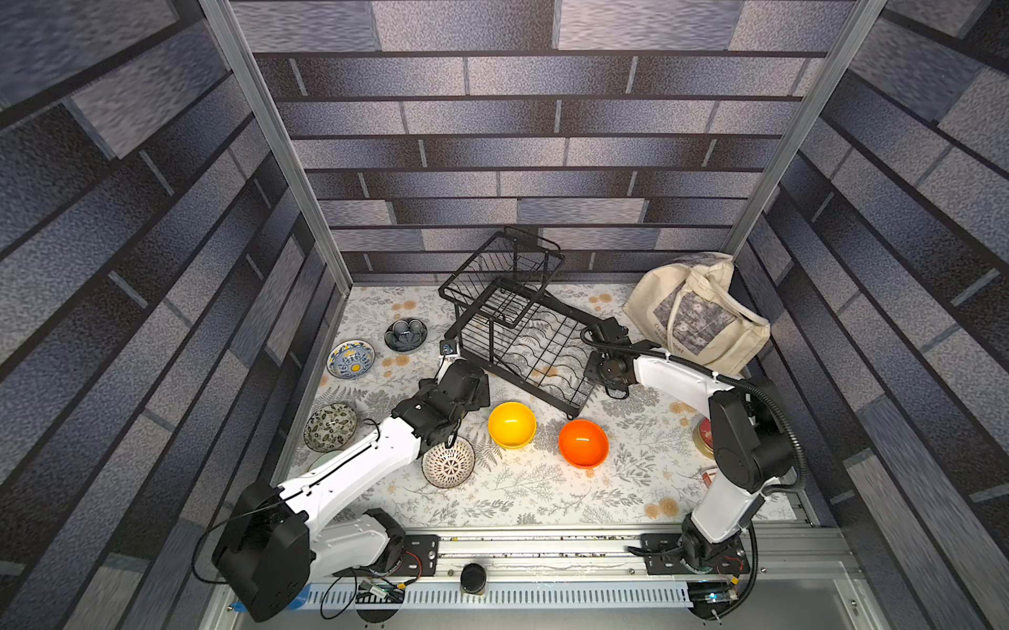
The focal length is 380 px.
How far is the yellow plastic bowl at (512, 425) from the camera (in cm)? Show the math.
Edges: (487, 425), (536, 425)
Physical size ~ 11.5 cm
Size in pixels = 536 - 487 = 49 px
Depth = focal length * physical size / size in pixels = 380 * 11.5 / 49 = 89.2 cm
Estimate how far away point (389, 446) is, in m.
0.525
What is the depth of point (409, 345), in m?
1.070
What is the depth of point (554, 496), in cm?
83.1
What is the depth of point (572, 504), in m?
0.819
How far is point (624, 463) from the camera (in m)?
0.878
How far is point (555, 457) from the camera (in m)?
0.886
